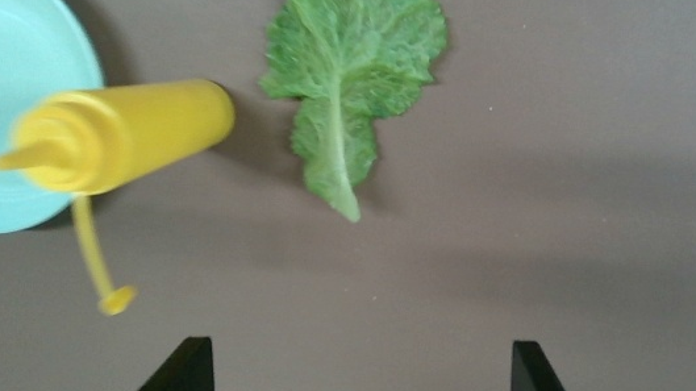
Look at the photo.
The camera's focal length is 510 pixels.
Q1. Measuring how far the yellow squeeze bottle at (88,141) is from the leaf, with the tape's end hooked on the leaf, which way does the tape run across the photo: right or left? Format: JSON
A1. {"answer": "left"}

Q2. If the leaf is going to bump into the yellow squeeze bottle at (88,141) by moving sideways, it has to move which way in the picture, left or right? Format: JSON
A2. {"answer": "left"}

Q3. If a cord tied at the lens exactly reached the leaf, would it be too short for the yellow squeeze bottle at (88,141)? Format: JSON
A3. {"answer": "no"}

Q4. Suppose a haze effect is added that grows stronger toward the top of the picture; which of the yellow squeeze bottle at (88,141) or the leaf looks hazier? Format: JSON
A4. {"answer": "the leaf"}

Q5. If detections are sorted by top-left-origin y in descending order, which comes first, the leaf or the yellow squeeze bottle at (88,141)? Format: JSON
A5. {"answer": "the yellow squeeze bottle"}

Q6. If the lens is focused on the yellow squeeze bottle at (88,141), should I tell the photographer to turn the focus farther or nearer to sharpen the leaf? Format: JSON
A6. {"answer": "farther"}

